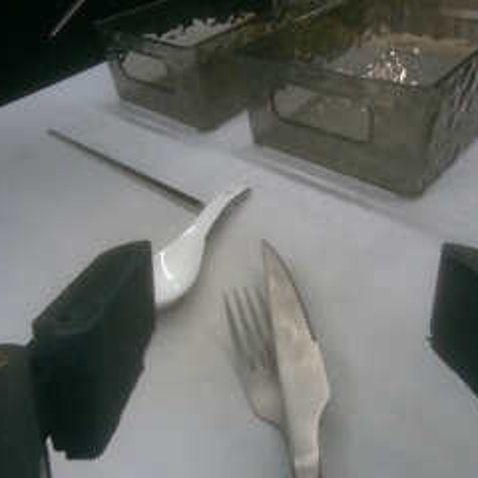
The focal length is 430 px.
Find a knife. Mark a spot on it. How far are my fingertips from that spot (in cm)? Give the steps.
Where the fingertips would meet: at (288, 264), depth ≈ 11.2 cm
Knife: at (305, 391), depth ≈ 17.8 cm
Forward = object depth − fingertip depth = 17.8 − 11.2 = 6.6 cm
Right of the fingertips ≈ 1.2 cm
Down from the fingertips ≈ 5.6 cm
Total distance = √(forward² + right² + down²) = √(6.6² + 1.2² + 5.6²) = 8.7 cm
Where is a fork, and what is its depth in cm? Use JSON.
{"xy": [253, 335], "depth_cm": 22.2}
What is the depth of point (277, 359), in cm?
19.2
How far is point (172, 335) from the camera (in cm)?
22.9
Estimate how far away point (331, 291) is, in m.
0.236
